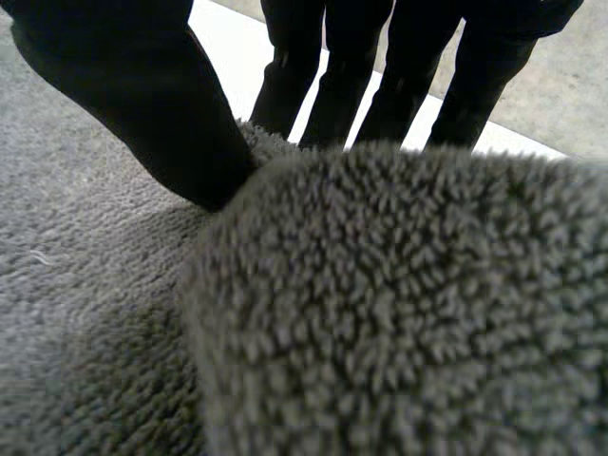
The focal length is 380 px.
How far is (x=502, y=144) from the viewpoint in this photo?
40.9 cm

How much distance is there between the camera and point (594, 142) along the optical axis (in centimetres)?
46.2

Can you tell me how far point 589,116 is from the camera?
0.46 m

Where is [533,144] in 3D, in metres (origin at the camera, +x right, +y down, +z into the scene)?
(0.294, -0.101, 0.469)

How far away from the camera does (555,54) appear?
0.45 meters

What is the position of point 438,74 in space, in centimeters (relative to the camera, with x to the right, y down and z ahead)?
(19.4, -21.3, 52.6)

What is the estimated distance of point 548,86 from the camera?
465 millimetres

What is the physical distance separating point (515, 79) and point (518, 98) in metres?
0.03

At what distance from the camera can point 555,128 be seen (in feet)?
1.57

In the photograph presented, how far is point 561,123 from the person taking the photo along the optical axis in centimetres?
47.1

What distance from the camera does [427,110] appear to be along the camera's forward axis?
436 millimetres

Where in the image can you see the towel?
(380, 303)
